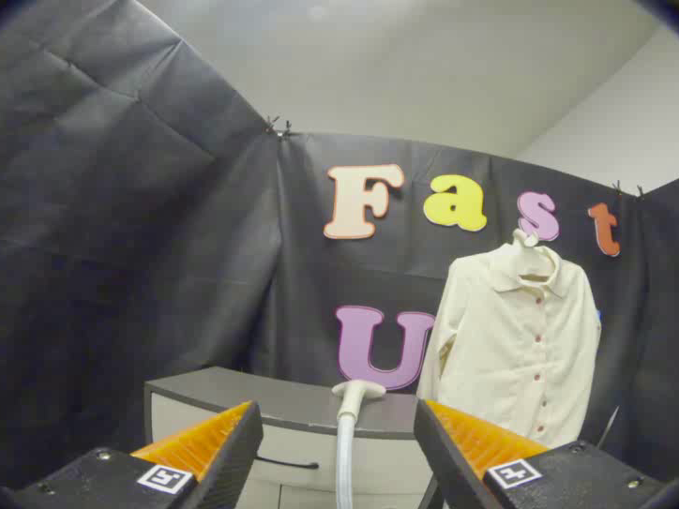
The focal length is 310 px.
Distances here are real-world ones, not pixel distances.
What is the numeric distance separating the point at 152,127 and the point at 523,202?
123.0 centimetres

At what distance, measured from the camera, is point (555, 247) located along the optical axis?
37.52 inches

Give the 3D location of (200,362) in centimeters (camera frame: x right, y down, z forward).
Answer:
(-34.7, 30.0, 66.1)

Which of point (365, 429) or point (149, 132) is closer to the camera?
point (365, 429)

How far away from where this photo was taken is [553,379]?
1.641ft

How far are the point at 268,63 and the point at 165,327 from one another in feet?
6.756

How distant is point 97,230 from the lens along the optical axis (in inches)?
18.12

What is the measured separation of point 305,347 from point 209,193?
0.598m

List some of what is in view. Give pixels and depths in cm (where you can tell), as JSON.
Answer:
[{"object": "white hanger", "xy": [528, 248]}, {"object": "cream shirt", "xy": [520, 347], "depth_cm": 54.1}, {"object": "cabinet", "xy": [291, 487], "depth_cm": 33.0}, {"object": "black cloth wall", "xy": [112, 234], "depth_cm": 49.8}]

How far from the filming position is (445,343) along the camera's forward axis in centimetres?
55.6

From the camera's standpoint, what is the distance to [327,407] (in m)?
0.484

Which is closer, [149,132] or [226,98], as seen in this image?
[149,132]

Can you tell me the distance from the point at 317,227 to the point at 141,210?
578 millimetres

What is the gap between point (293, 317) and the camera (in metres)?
0.923

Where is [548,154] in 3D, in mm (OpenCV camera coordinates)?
(1826, -1060, 2124)

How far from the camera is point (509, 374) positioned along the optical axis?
51.6cm

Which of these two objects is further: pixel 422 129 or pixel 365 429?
pixel 422 129

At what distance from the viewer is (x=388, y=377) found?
0.858 meters
